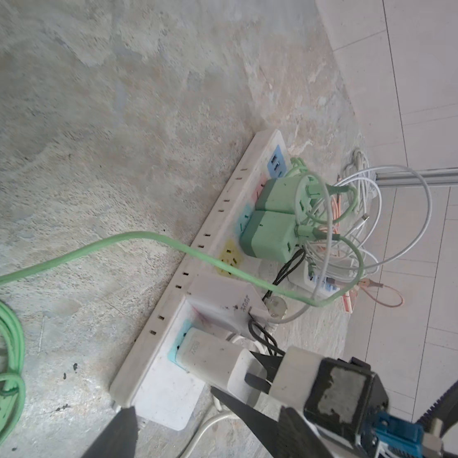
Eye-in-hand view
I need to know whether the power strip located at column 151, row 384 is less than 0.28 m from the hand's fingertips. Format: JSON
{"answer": true}
